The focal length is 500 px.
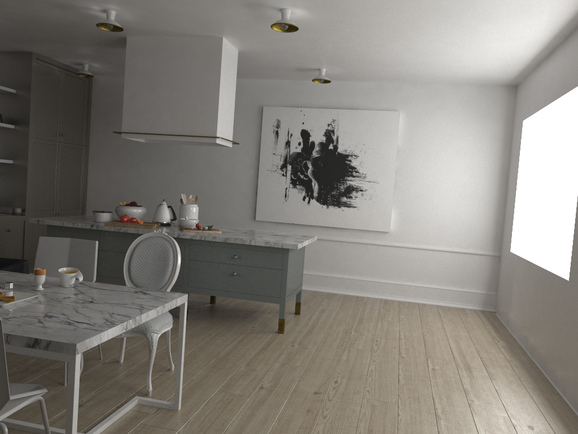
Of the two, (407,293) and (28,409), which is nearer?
(28,409)

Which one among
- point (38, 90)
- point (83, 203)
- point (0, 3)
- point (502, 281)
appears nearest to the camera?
point (0, 3)

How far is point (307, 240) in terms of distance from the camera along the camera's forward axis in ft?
13.7

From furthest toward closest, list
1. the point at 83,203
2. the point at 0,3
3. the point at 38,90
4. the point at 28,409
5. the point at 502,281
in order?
the point at 83,203
the point at 38,90
the point at 502,281
the point at 0,3
the point at 28,409

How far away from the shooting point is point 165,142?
15.7 ft

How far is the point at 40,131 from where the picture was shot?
18.0 ft

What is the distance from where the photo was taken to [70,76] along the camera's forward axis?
5904 millimetres

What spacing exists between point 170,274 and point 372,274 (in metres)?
3.13

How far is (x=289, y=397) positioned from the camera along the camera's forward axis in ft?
8.98

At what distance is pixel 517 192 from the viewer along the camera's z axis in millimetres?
4818

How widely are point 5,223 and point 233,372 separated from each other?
11.1 feet

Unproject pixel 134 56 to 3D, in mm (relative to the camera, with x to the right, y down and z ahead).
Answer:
(-1360, -1415, 4411)

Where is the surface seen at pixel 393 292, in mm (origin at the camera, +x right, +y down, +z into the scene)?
(1158, 834, 5538)

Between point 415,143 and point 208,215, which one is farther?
point 208,215

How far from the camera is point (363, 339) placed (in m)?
3.94

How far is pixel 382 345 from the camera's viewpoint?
381cm

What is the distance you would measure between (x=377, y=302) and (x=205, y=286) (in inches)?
82.6

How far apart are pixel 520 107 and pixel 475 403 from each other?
3.26 metres

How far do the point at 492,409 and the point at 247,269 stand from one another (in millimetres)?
1993

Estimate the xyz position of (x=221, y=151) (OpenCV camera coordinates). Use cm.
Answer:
(-80, -78, 594)

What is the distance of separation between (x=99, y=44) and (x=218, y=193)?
6.75ft

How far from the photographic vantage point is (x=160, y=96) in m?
4.37

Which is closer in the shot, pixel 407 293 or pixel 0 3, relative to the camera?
pixel 0 3
